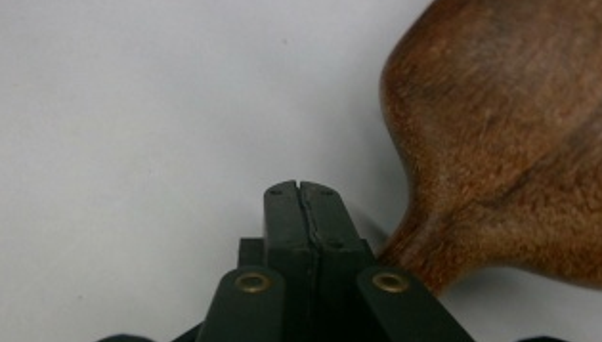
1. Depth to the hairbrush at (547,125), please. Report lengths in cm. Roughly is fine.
8 cm.
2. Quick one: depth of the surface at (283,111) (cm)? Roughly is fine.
14 cm.
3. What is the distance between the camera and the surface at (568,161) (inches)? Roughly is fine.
3 in.
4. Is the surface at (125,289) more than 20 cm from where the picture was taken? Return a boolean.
False
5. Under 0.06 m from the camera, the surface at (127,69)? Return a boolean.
False
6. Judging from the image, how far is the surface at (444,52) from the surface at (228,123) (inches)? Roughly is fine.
3 in.
